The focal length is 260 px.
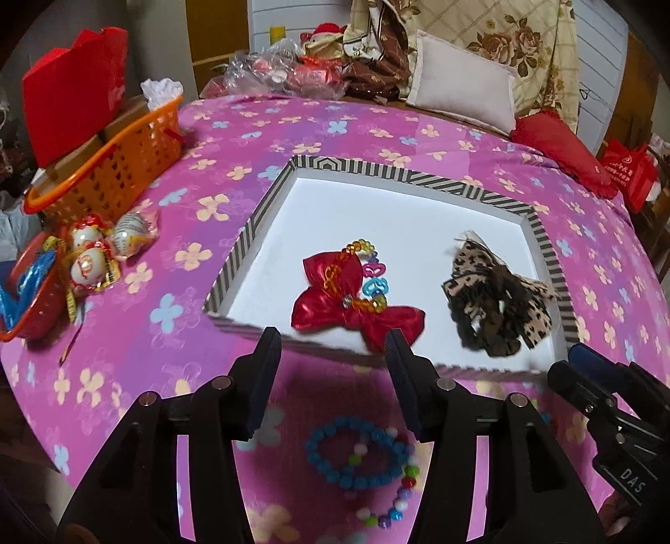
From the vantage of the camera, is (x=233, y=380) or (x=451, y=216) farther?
(x=451, y=216)

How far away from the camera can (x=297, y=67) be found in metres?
0.637

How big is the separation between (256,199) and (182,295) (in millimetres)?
141

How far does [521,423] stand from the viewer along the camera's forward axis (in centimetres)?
5.1

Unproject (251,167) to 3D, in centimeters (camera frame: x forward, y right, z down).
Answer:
(35.3, -12.0, -16.1)

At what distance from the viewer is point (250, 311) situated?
8.30 inches

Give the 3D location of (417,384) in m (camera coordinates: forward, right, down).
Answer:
(0.079, 0.029, 0.038)

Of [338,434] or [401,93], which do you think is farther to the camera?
[401,93]

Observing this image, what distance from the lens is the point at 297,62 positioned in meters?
0.648

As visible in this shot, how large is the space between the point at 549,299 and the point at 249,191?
1.191 feet

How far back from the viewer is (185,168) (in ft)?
1.191

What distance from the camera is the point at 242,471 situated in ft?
0.441

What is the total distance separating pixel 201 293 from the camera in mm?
221

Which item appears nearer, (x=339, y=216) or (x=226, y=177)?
(x=339, y=216)

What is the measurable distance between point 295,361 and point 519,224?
336 mm

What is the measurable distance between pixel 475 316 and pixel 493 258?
64mm

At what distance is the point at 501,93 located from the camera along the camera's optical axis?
0.597 m
